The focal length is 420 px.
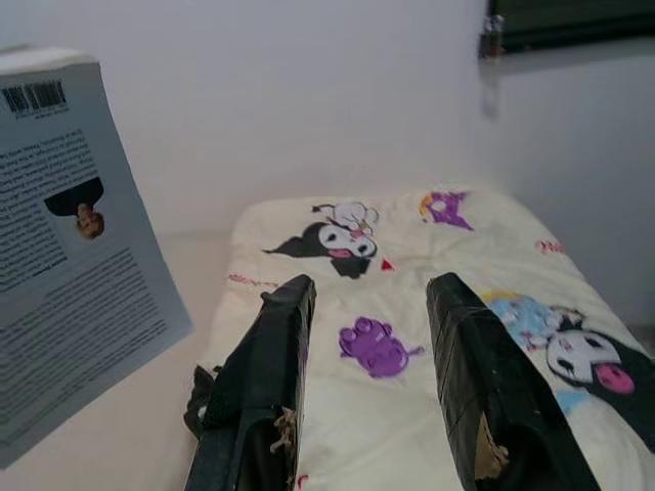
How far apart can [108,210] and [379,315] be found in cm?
46.3

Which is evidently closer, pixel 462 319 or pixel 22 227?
pixel 462 319

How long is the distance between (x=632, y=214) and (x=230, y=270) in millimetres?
887

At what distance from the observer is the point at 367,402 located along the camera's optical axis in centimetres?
39.9

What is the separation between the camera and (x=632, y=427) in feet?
1.454

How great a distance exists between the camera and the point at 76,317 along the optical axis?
23.0 centimetres

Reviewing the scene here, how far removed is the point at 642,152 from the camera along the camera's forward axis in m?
0.867

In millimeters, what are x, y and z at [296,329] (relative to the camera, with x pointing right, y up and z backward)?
(-6, -17, -77)

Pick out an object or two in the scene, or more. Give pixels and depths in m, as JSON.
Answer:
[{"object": "back cover", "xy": [73, 235], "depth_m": 0.213}]

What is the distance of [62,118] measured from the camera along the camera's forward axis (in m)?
0.194

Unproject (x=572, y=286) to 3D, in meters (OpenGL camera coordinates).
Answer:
(0.388, -0.075, -0.653)

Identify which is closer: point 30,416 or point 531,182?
point 30,416

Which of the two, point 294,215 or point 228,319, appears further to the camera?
point 294,215

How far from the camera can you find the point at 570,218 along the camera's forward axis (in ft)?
3.084

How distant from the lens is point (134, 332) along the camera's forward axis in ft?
0.853

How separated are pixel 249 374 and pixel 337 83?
2.729 feet

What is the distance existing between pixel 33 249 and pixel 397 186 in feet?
2.559

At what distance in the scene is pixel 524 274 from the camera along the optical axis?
0.678 m
